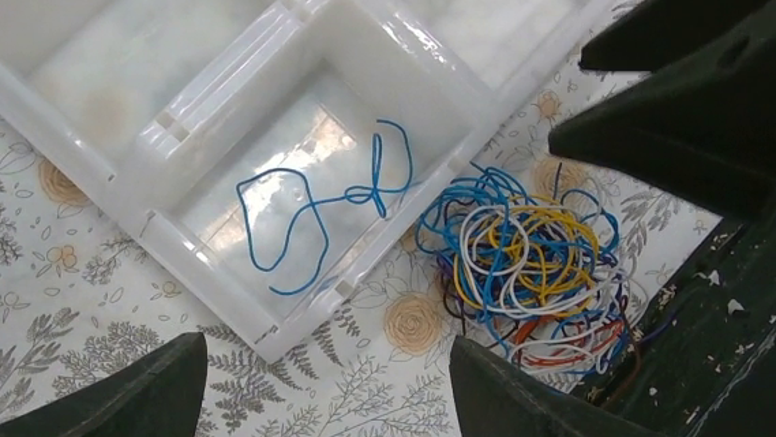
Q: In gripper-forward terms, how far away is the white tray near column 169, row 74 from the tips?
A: 23.8 cm
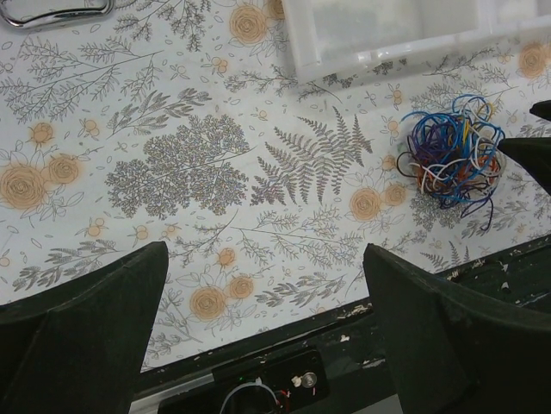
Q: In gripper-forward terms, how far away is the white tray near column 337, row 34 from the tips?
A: 30.4 cm
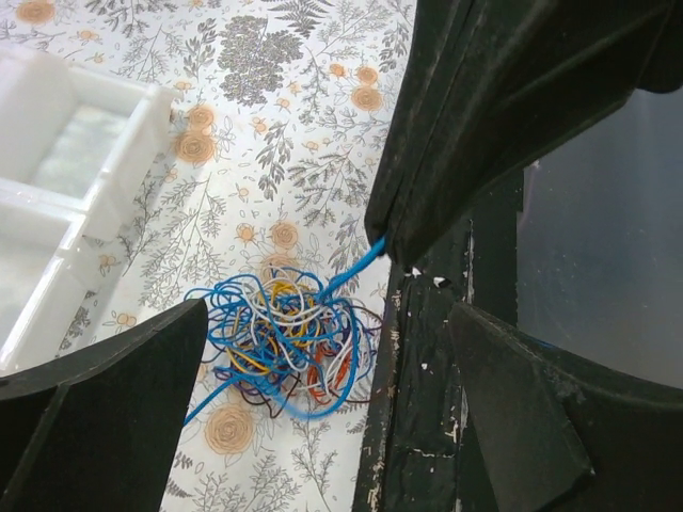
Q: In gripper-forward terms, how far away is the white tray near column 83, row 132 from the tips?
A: 29.4 cm
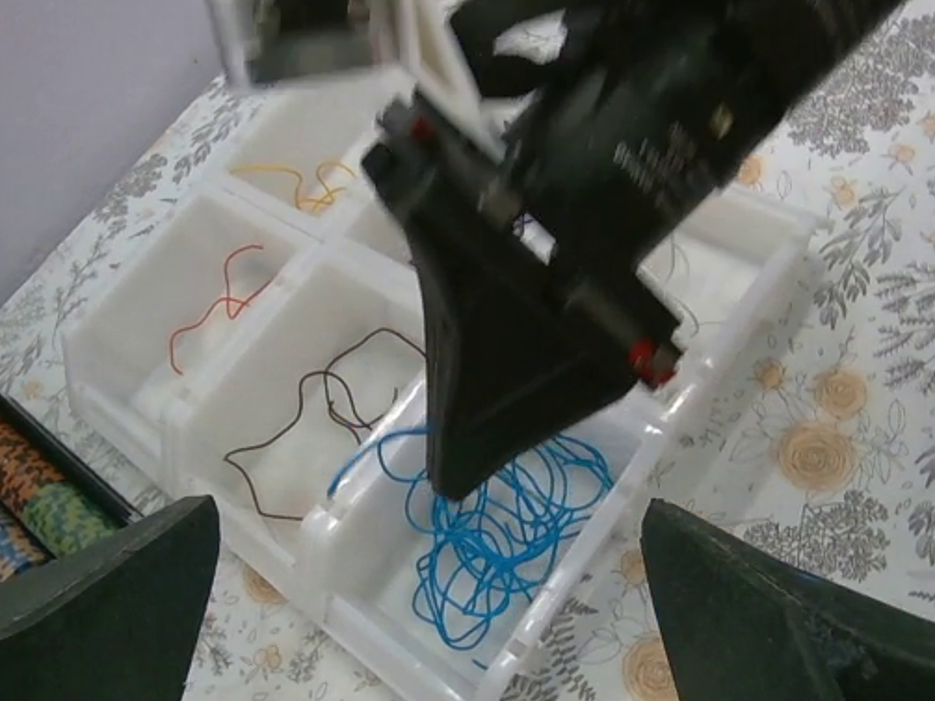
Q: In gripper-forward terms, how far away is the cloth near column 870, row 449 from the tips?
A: 16.4 cm
